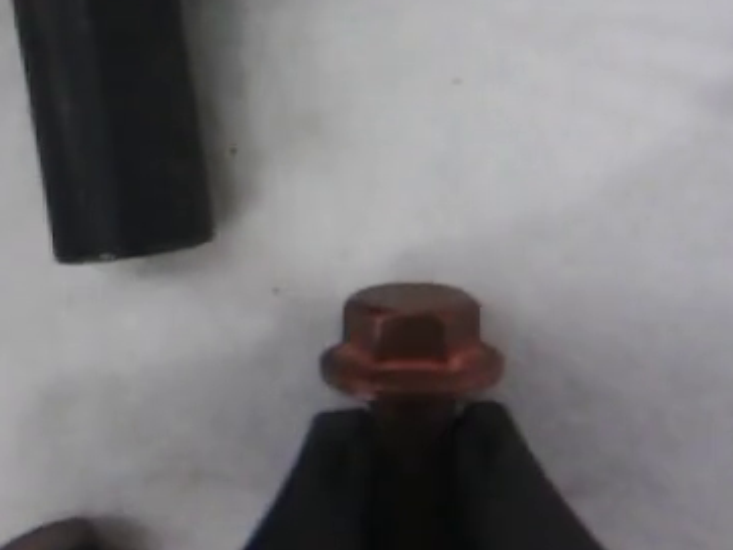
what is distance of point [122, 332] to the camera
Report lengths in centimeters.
The depth is 11.8 centimeters.
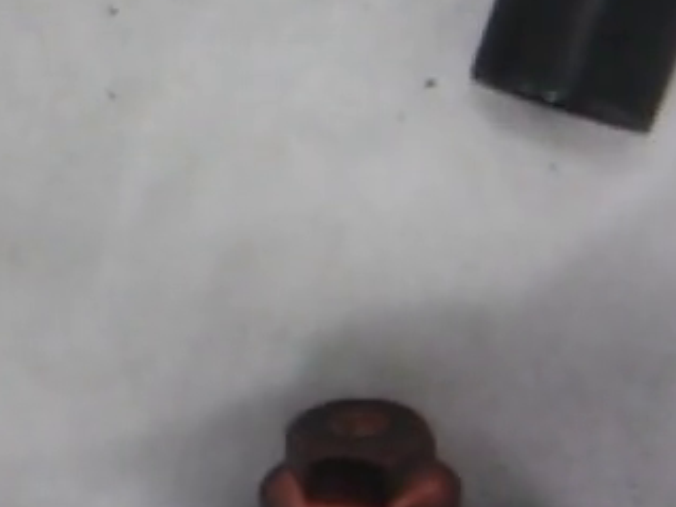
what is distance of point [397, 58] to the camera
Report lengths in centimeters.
The depth is 9.6 centimeters.
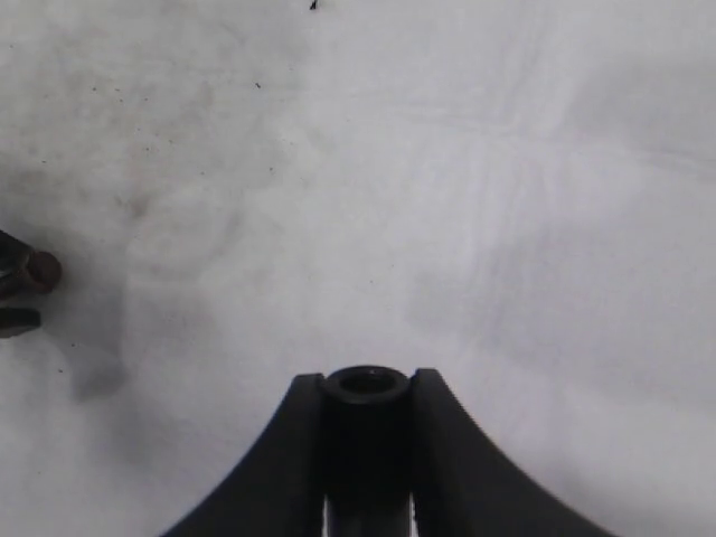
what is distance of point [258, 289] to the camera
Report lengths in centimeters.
The depth is 23.4 centimeters.
